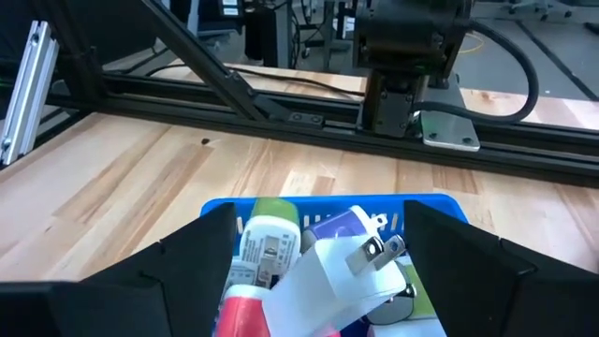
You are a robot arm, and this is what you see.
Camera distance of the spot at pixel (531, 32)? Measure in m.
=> 3.223 meters
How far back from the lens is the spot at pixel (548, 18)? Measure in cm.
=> 350.3 centimeters
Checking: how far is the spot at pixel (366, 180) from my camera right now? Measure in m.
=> 0.281 meters
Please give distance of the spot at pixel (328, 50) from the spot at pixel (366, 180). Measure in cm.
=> 243.1 centimeters
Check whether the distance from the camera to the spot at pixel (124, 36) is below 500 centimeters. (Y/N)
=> Y
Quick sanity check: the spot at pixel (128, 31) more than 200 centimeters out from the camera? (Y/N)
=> Y
